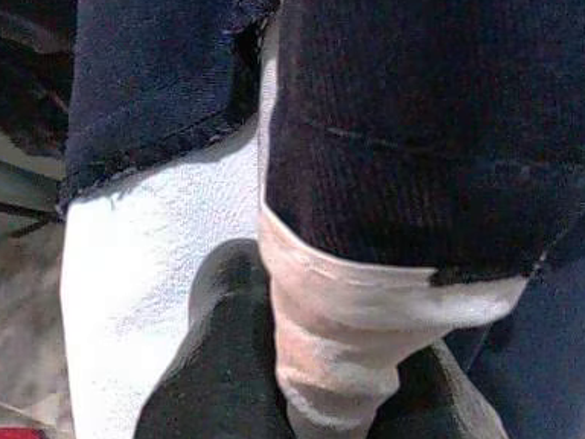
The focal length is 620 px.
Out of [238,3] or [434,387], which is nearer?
[434,387]

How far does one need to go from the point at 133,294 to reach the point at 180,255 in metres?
0.014

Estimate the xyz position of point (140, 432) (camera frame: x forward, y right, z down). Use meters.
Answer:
(0.062, -0.016, 0.022)

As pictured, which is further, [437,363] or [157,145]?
[157,145]

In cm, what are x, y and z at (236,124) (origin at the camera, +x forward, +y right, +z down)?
(10.9, -1.0, -1.7)

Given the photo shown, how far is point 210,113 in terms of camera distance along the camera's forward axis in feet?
0.360

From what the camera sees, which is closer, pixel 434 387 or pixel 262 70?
pixel 434 387

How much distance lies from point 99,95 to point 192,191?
0.033 m

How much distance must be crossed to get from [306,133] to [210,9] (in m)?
0.069

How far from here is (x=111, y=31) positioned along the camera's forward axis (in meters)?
0.126

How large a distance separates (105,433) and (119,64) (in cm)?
7.4

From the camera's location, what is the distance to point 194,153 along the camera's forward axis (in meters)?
0.114

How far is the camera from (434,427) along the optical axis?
0.195 ft

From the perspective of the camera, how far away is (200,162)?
0.113m

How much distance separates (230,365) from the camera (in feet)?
0.204

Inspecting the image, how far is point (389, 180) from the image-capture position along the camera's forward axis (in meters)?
0.054

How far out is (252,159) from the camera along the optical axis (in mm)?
109

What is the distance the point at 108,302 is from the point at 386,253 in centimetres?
8.2

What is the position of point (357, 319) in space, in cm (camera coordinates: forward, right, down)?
(5.4, 0.6, 0.9)

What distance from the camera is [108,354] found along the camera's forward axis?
0.394 feet

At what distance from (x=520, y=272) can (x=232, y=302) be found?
32mm
